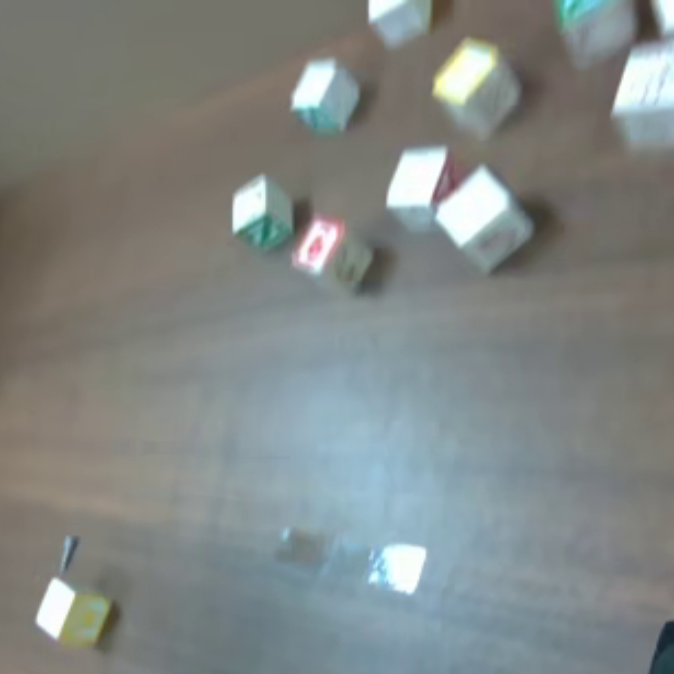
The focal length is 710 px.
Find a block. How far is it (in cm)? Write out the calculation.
Pixel: (477, 91)
Opposite edges: (448, 61), (507, 113)
Size in the image = √((507 − 448)² + (113 − 61)²) = 79 px
Physical size ≈ 4.4 cm
Depth = focal length × physical size / size in the image = 710 × 4.4 / 79 = 39.5 cm
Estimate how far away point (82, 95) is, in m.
0.685
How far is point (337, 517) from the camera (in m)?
0.373
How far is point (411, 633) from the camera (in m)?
0.321
